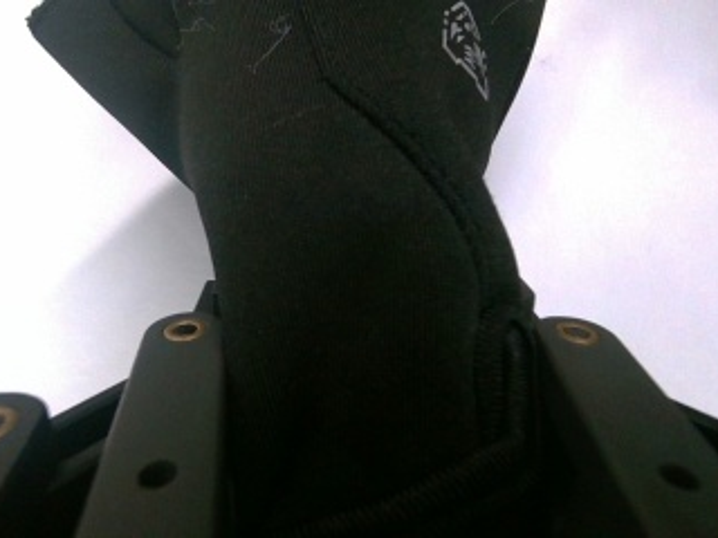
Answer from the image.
i need the depth for the spot at pixel (14, 359)
A rough figure will do. 14 cm
From the camera, how far is the spot at pixel (259, 335)? A rough figure will do. 7 cm
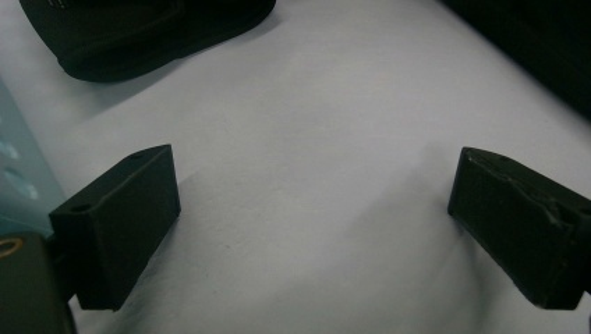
i need the depth for the black glove near (140, 35)
A rough figure will do. 11 cm
From the camera, how far is the spot at pixel (371, 66)? A rough figure will do. 13 cm
